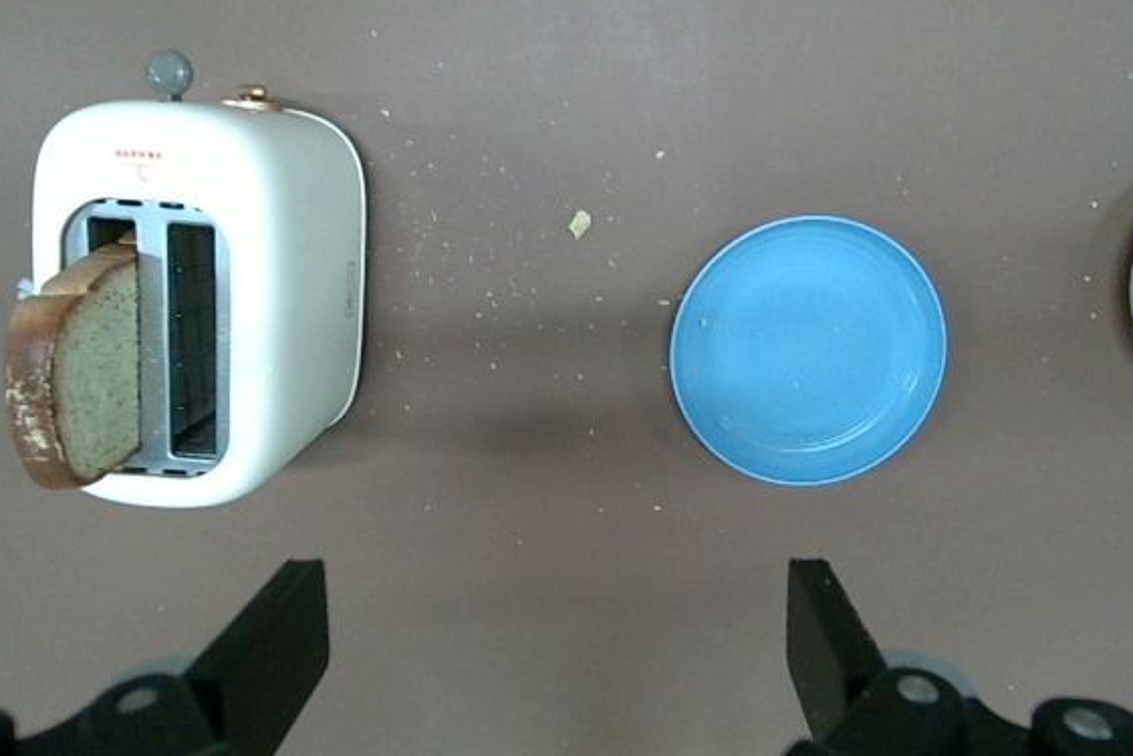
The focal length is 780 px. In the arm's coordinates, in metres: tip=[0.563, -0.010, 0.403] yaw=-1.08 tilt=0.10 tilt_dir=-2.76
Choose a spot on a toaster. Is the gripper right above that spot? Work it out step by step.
Toaster: at (236, 192)
Going straight down, the gripper lands at: (601, 261)
Offset right in the picture ≈ -0.183 m
Offset up in the picture ≈ 0.067 m
Picture right, in the arm's axes = (cos(yaw), sin(yaw)) = (cos(-1.08), sin(-1.08)) = (0.471, -0.882)
Picture up, in the arm's axes = (-sin(yaw), cos(yaw)) = (0.882, 0.471)
Move = offset right * picture right + offset up * picture up = -0.183 * (0.471, -0.882) + 0.067 * (0.882, 0.471) = (-0.027, 0.193) m
Goal = tip + move = (0.563, -0.010) + (-0.027, 0.193) = (0.536, 0.183) m
Distance to move = sqrt((-0.027)^2 + 0.193^2) = 0.195 m
Lined up (within 0.02 m)? 0.195 >= 0.02, so no
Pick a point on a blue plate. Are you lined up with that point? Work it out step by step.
Blue plate: at (811, 333)
Going straight down, the gripper lands at: (601, 261)
Offset right in the picture ≈ 0.153 m
Offset up in the picture ≈ -0.056 m
Picture right, in the arm's axes = (cos(yaw), sin(yaw)) = (cos(-1.08), sin(-1.08)) = (0.471, -0.882)
Picture up, in the arm's axes = (-sin(yaw), cos(yaw)) = (0.882, 0.471)
Move = offset right * picture right + offset up * picture up = 0.153 * (0.471, -0.882) + (-0.056) * (0.882, 0.471) = (0.023, -0.161) m
Goal = tip + move = (0.563, -0.010) + (0.023, -0.161) = (0.586, -0.171) m
Distance to move = sqrt(0.023^2 + (-0.161)^2) = 0.163 m
Lined up (within 0.02 m)? 0.163 >= 0.02, so no
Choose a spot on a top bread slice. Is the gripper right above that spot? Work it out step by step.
Top bread slice: at (71, 333)
Going straight down, the gripper lands at: (601, 261)
Offset right in the picture ≈ -0.238 m
Offset up in the picture ≈ 0.008 m (as if seen from straight overhead; perspective puts the point's pixel below the landing spot)
Picture right, in the arm's axes = (cos(yaw), sin(yaw)) = (cos(-1.08), sin(-1.08)) = (0.471, -0.882)
Picture up, in the arm's axes = (-sin(yaw), cos(yaw)) = (0.882, 0.471)
Move = offset right * picture right + offset up * picture up = -0.238 * (0.471, -0.882) + 0.008 * (0.882, 0.471) = (-0.105, 0.214) m
Goal = tip + move = (0.563, -0.010) + (-0.105, 0.214) = (0.458, 0.204) m
Distance to move = sqrt((-0.105)^2 + 0.214^2) = 0.238 m
Lined up (within 0.02 m)? 0.238 >= 0.02, so no
